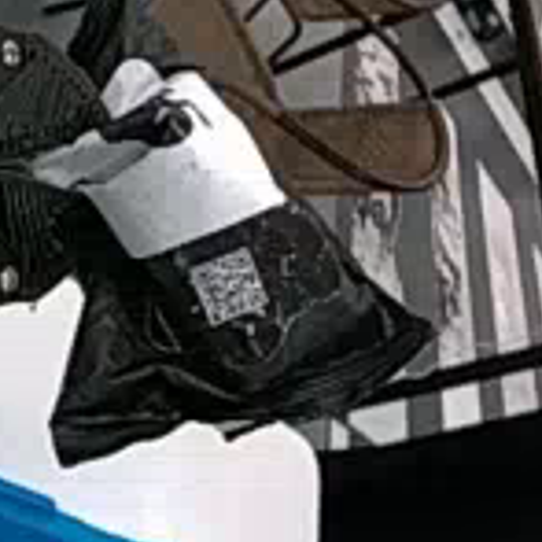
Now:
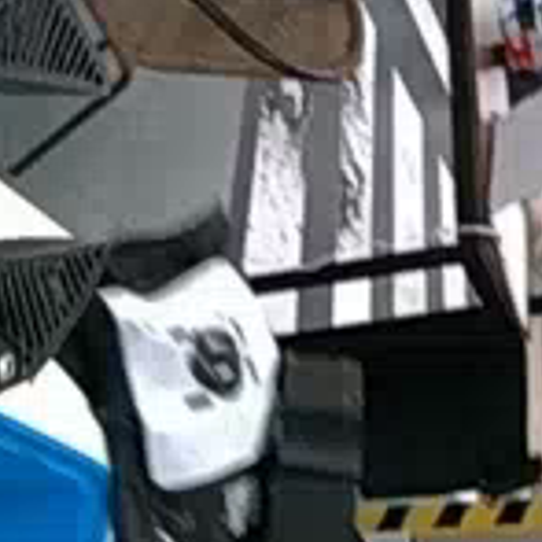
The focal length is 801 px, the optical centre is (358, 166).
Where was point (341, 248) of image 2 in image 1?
[444, 351]
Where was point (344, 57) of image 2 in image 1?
[432, 165]
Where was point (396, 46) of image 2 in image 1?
[477, 135]
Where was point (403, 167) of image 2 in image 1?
[498, 259]
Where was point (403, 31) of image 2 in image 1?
[482, 123]
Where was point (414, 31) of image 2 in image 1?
[494, 122]
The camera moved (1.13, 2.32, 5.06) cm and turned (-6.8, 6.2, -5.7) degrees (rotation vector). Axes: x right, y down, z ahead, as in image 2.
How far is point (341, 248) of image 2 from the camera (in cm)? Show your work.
Same point in image 1: (444, 351)
Lens distortion: small
Without the rotation = (444, 351) rotated by (6.8, -6.2, 5.7) degrees = (343, 256)
Parallax in y = 256 - 248 = 8 px, too small to triangulate
Depth ≈ 339.3 cm
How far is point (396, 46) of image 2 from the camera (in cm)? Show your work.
Same point in image 1: (477, 135)
Lens distortion: small
Without the rotation = (477, 135) rotated by (6.8, -6.2, 5.7) degrees = (398, 48)
Parallax in x = 398 - 396 = 2 px, too small to triangulate
Depth ≈ 509.7 cm
